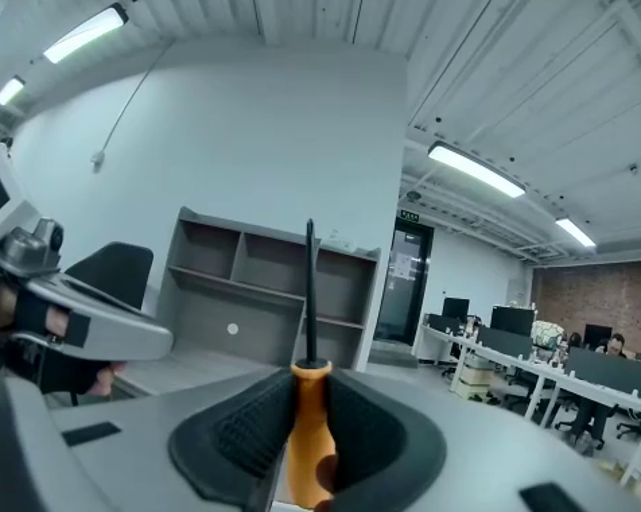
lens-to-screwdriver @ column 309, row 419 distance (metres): 0.094
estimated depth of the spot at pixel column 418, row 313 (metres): 3.457
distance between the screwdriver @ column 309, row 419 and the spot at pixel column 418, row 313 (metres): 3.943
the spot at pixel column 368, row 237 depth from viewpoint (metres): 0.926
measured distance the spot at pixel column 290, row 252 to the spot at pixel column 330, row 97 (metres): 0.924
